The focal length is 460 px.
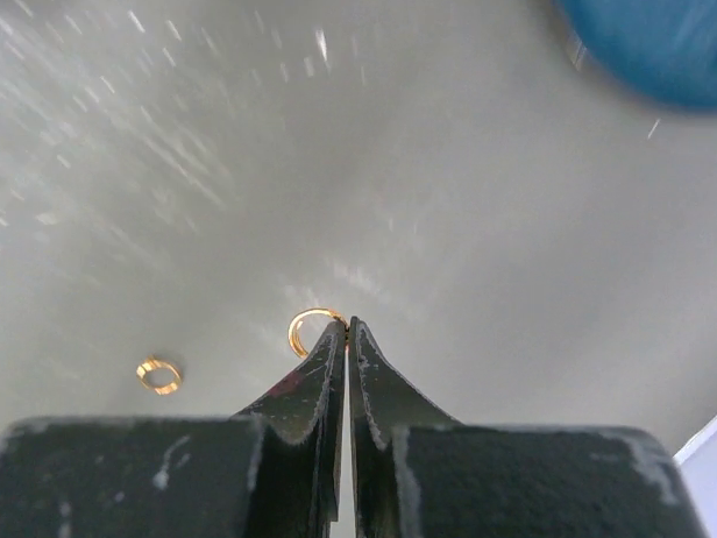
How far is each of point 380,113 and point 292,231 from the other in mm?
72

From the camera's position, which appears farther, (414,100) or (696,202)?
(696,202)

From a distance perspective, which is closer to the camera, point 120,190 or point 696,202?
point 120,190

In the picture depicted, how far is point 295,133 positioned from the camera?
0.218 meters

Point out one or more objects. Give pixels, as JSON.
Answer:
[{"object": "tiny gold ring", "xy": [302, 327]}]

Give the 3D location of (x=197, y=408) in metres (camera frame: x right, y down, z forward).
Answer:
(-0.092, 0.079, 0.258)

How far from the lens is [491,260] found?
245mm

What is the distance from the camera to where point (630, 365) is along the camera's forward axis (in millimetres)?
274

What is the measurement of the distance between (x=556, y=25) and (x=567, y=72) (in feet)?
0.073

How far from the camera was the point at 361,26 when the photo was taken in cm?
20.6

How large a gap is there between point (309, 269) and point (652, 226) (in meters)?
0.189

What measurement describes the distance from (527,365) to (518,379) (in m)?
0.010

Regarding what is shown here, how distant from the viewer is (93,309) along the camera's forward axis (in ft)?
0.772

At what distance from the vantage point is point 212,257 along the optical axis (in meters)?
0.233

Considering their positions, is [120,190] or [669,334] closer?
[120,190]

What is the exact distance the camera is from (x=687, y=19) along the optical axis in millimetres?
201

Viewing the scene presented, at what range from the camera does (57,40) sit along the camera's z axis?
0.198 m

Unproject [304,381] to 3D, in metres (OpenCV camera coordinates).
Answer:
(-0.011, 0.023, 0.094)
